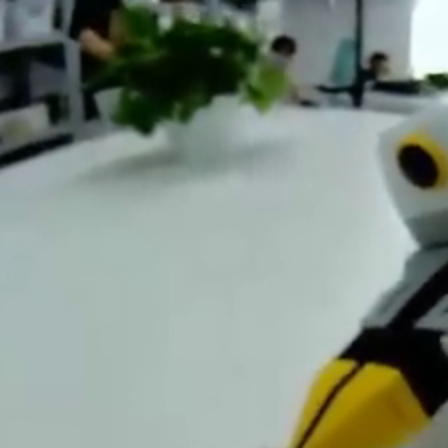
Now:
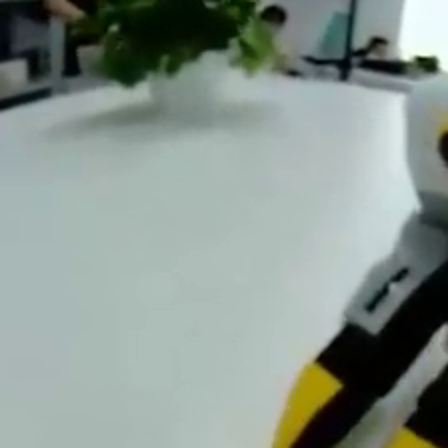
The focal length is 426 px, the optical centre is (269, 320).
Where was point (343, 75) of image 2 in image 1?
[355, 101]
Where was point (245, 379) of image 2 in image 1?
[253, 404]
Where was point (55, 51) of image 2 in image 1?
[73, 94]
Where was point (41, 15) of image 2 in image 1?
[57, 59]
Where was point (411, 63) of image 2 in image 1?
[423, 81]
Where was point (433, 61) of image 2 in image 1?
[444, 77]
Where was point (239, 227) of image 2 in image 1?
[251, 267]
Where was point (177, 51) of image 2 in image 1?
[188, 98]
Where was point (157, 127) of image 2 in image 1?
[175, 171]
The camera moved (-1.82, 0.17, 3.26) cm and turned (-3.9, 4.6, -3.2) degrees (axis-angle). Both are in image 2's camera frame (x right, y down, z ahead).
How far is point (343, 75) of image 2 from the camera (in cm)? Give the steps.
Match in image 1: (355, 101)
Lens distortion: too large to triangulate
Depth ≈ 180.0 cm
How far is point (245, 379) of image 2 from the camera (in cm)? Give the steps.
Match in image 1: (253, 404)
Lens distortion: small
Corrected for the turn = (253, 404) rotated by (3.9, -4.6, 3.2) degrees = (215, 373)
Disparity in x = 215 - 245 = -30 px
Pixels from centre = 215 - 269 = -54 px
Depth = (focal length × move right - pixels from centre × move ahead) / disparity = (426 × (-1.82) - (-54) × 3.26) / (-30) = (-775.32 - (-176.04)) / (-30) = -599.28 / (-30) = 20.0 cm
